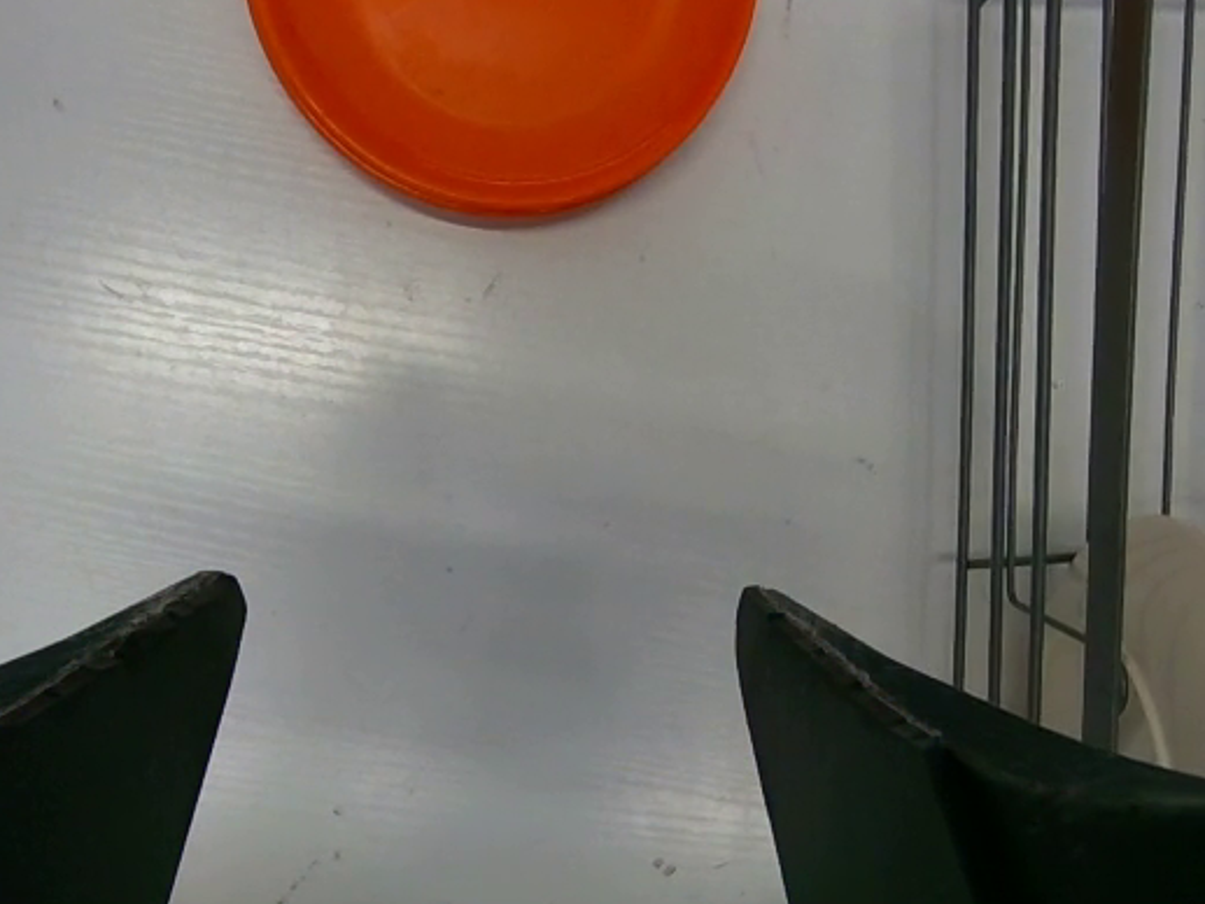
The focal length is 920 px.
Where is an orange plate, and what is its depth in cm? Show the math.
Location: (506, 73)
Edge pixels: (278, 74), (730, 74)
Span in pixels = 730 - 278 = 452 px
Physical span ~ 13.6 cm
Distance = focal length * physical span / span in pixels = 920 * 13.6 / 452 = 27.7 cm
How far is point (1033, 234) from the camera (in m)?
0.32
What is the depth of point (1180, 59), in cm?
31.8
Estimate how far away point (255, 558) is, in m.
0.29
